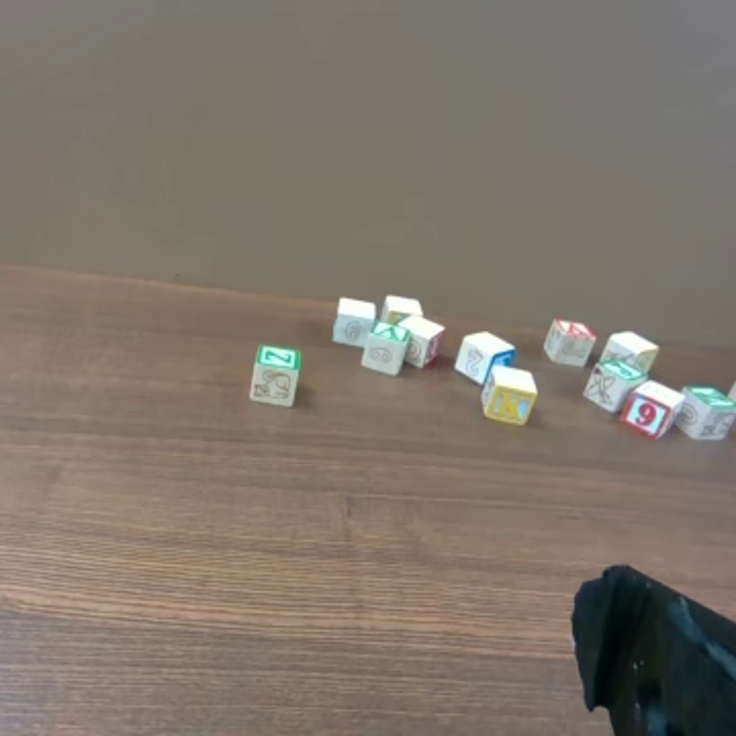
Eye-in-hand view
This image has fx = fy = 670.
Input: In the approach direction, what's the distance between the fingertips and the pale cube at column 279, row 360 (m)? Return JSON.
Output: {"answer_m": 0.342}
